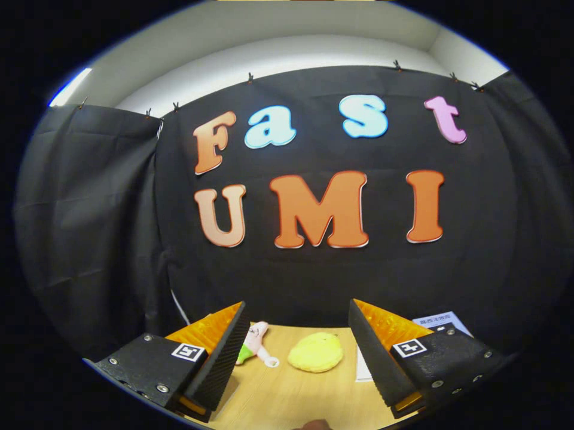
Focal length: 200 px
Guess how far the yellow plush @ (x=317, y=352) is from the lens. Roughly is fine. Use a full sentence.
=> From the look of it, the yellow plush @ (x=317, y=352) is 40 cm from the camera.
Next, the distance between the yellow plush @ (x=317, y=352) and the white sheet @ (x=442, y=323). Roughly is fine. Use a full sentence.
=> The 3D distance between the yellow plush @ (x=317, y=352) and the white sheet @ (x=442, y=323) comes to 43 cm.
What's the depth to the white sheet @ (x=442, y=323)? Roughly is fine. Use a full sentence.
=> Measured from the camera, the white sheet @ (x=442, y=323) is 39 cm away.
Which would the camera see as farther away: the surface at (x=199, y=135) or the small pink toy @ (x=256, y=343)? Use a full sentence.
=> Comparing the surface at (x=199, y=135) with the small pink toy @ (x=256, y=343), the object at greater depth is the surface at (x=199, y=135).
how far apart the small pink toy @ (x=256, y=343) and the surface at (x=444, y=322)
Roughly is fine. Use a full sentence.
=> The actual distance between the small pink toy @ (x=256, y=343) and the surface at (x=444, y=322) is close to 64 cm.
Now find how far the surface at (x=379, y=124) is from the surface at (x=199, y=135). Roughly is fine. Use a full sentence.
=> The estimated distance from the surface at (x=379, y=124) to the surface at (x=199, y=135) is 82 cm.
